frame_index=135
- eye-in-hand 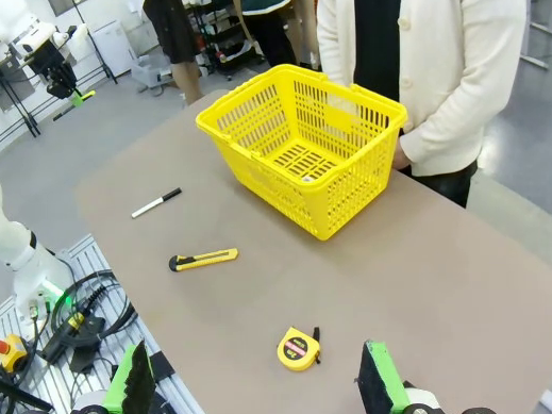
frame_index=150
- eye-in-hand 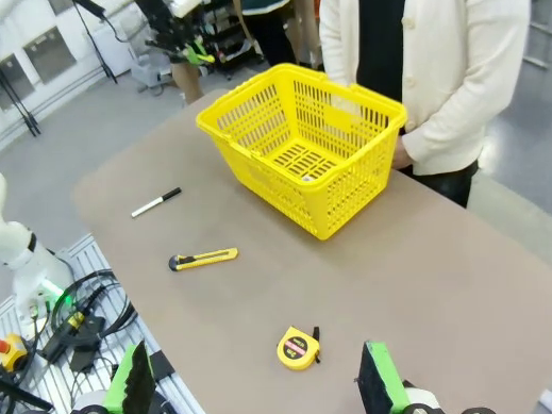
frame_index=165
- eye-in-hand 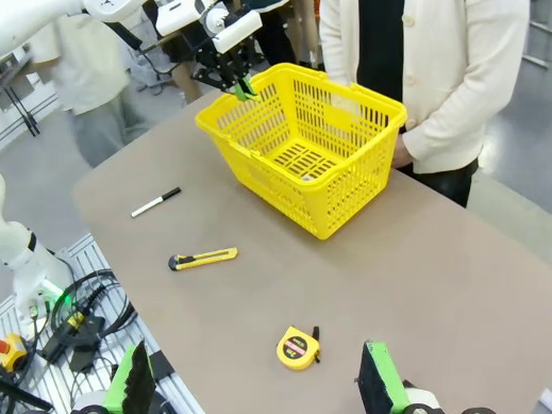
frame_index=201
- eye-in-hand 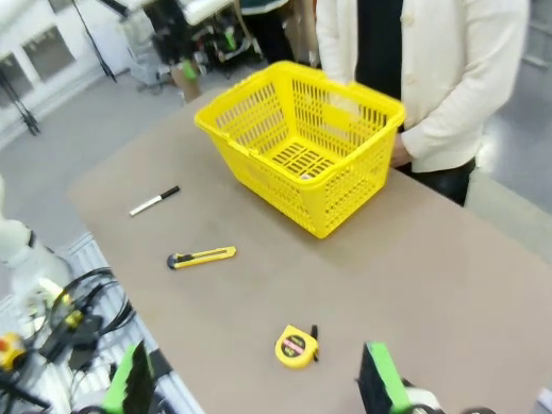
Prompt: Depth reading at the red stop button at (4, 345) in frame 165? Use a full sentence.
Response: In camera coordinates, the red stop button at (4, 345) in frame 165 has a depth of 77.0 centimetres.

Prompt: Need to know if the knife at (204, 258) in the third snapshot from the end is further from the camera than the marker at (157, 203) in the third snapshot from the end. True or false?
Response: False.

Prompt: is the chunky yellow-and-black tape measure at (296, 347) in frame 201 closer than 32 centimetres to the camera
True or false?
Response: False.

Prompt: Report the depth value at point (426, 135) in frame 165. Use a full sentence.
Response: Point (426, 135) in frame 165 sits 73.6 centimetres from the camera.

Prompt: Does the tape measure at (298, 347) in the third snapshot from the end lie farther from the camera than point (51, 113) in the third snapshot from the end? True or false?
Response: False.

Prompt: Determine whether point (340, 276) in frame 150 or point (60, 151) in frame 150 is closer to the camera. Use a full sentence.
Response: Of the two, point (340, 276) in frame 150 and point (60, 151) in frame 150, the one nearest the camera is point (340, 276) in frame 150.

